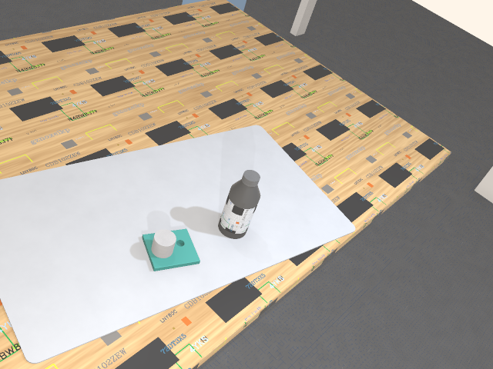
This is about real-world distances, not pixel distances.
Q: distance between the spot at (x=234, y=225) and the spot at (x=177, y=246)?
Approximately 111 millimeters.

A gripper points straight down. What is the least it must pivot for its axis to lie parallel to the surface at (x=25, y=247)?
Approximately 90 deg.

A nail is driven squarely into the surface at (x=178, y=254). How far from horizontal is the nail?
Approximately 90 deg.

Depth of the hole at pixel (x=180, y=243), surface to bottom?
Approximately 8 millimeters.

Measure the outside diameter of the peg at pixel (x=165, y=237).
Approximately 37 millimeters.

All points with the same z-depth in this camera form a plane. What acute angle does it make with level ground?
Approximately 49 deg.

